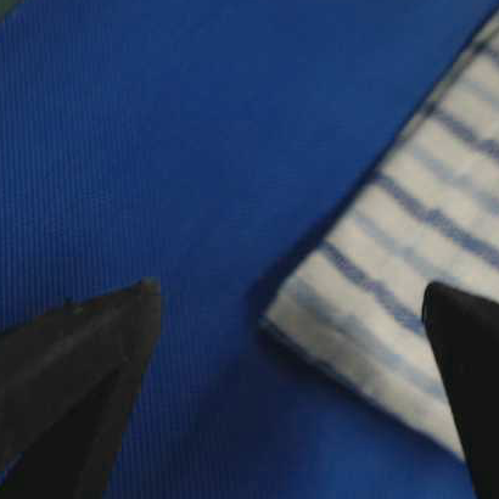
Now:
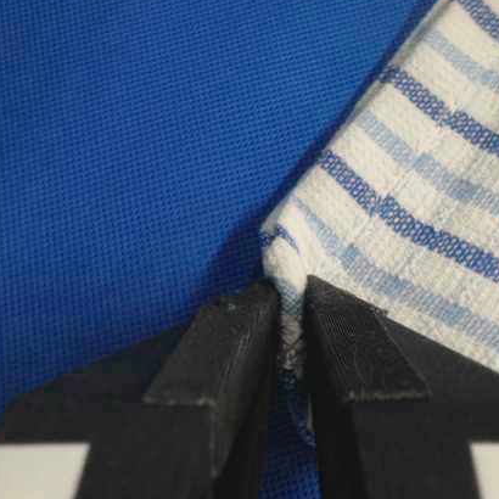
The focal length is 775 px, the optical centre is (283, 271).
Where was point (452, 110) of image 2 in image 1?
[483, 138]
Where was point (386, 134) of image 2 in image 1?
[431, 158]
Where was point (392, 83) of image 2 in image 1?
[431, 117]
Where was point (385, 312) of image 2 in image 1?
moved
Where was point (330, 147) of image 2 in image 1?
[381, 171]
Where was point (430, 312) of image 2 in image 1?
hidden
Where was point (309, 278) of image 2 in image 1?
moved
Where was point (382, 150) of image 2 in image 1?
[425, 170]
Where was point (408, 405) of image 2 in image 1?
on the gripper
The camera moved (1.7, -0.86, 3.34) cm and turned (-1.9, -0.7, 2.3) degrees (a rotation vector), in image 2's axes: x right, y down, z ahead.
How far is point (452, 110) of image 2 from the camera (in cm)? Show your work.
Same point in image 1: (483, 138)
Lens distortion: small
Without the rotation = (483, 138) rotated by (1.9, 0.7, -2.3) degrees = (488, 103)
Shift in x = 488 - 452 = 36 px
Pixels from centre = 488 - 283 = 205 px
Depth = (focal length * move right - pixels from centre * move ahead) / shift = (775 * 1.7 - 205 * 3.34) / 36 = (1317.5 - 684.7) / 36 = 632.8 / 36 = 17.6 cm
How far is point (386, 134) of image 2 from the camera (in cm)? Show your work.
Same point in image 1: (431, 158)
Lens distortion: small
Without the rotation = (431, 158) rotated by (1.9, 0.7, -2.3) degrees = (436, 125)
Shift in x = 436 - 386 = 50 px
Pixels from centre = 436 - 283 = 153 px
Depth = (focal length * move right - pixels from centre * move ahead) / shift = (775 * 1.7 - 153 * 3.34) / 50 = (1317.5 - 511.02) / 50 = 806.48 / 50 = 16.1 cm
